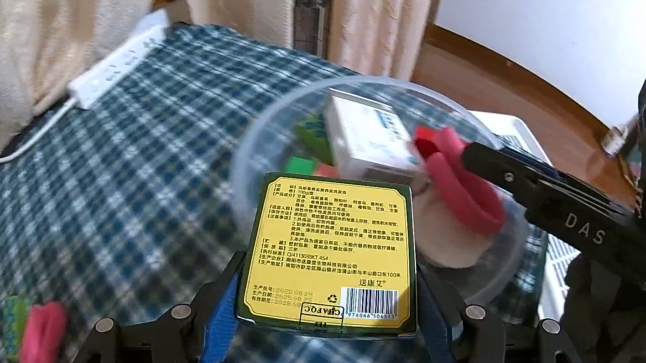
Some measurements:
1. 11 cm: is the yellow-and-green box wider than that? (Y/N)
N.
2. What distance separates the plaid cloth at [121, 156] from the yellow-and-green box at [333, 254]?
About 25.1 cm.
3. Is it the plaid cloth or the yellow-and-green box that's farther from the camera?
The plaid cloth.
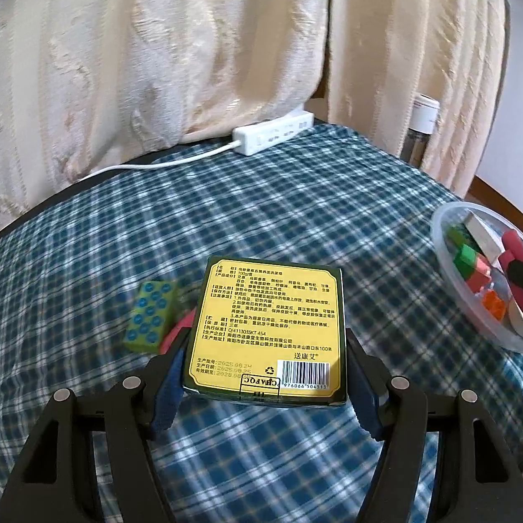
4. 10 cm: is the yellow printed back label wider than that? (Y/N)
N.
5. What distance separates the white power strip at [272, 132] from the blue-and-white plaid tablecloth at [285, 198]?
About 17.2 cm.
6. Is it the yellow printed back label or the blue-and-white plaid tablecloth that's farther from the camera?
The blue-and-white plaid tablecloth.
